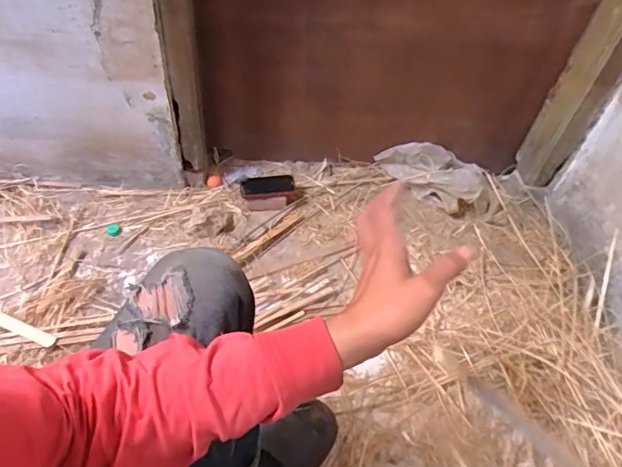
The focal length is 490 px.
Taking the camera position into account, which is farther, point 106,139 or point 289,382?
point 106,139

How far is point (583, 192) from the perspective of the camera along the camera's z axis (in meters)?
1.158

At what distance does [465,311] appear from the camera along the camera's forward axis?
1.075 meters

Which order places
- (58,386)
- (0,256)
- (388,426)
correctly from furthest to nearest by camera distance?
1. (0,256)
2. (388,426)
3. (58,386)

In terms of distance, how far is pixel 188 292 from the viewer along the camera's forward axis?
1.573ft

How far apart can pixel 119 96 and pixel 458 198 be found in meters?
0.812

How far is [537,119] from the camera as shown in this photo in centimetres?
122.3

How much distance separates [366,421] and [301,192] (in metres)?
0.549

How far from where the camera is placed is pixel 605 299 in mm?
1037

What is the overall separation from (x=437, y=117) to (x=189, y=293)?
0.997 metres

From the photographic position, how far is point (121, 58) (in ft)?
3.194

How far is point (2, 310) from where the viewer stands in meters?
0.985

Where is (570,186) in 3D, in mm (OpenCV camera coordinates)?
(582, -109, 1201)

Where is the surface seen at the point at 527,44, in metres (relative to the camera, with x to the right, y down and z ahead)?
(0.476, -0.423, 1.154)

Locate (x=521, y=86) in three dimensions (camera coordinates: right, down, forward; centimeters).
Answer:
(49.0, -34.9, 122.7)

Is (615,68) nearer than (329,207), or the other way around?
(615,68)

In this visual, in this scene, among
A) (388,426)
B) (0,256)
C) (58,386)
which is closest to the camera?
(58,386)

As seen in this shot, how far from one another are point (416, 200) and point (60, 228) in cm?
89.2

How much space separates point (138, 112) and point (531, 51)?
89.6 centimetres

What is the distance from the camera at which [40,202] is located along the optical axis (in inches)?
46.83

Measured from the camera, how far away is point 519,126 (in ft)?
4.221

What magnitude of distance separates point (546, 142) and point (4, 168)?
1332 millimetres

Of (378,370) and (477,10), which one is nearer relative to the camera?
(378,370)
